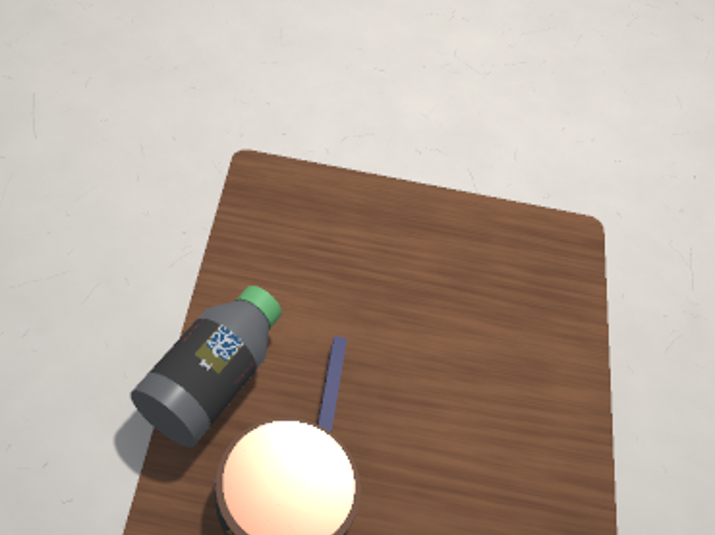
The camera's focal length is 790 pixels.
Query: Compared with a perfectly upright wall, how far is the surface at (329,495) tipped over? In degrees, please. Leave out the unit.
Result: 90
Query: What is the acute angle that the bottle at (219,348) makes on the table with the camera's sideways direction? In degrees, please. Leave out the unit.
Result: 58
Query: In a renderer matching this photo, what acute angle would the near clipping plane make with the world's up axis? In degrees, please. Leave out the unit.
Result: 54
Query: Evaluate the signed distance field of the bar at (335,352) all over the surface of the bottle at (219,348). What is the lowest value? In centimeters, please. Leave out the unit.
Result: 3.9
